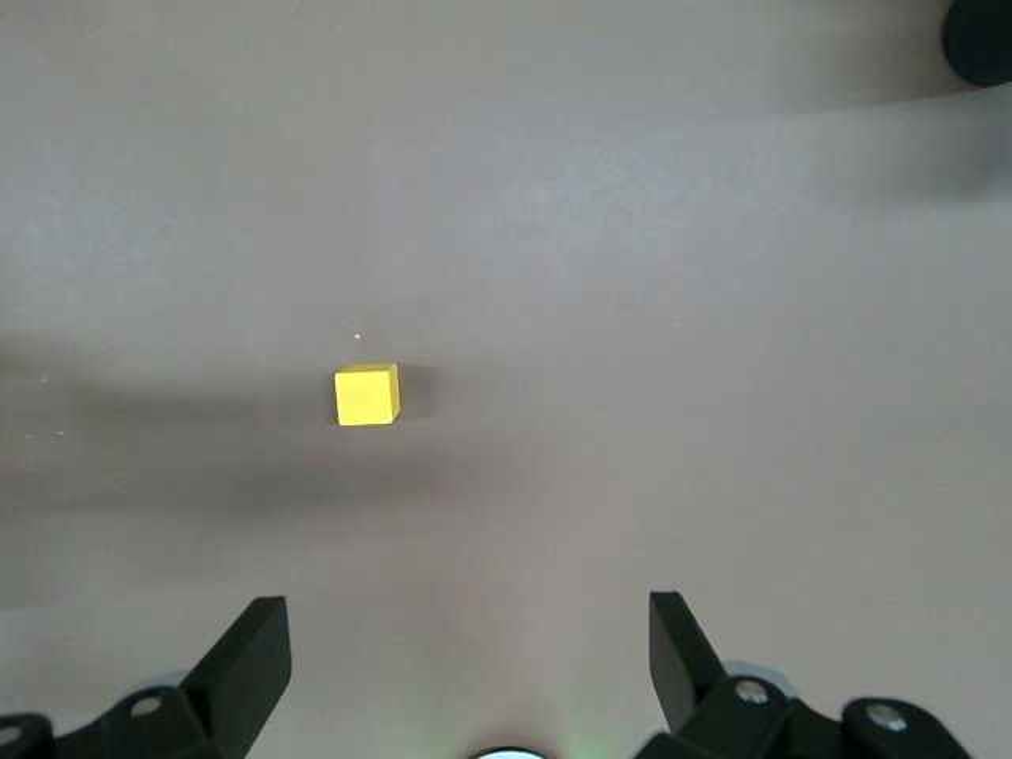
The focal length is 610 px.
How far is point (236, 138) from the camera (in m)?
0.558
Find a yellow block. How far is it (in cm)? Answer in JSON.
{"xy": [367, 388], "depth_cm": 54.4}
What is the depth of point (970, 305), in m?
0.594
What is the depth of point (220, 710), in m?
0.117
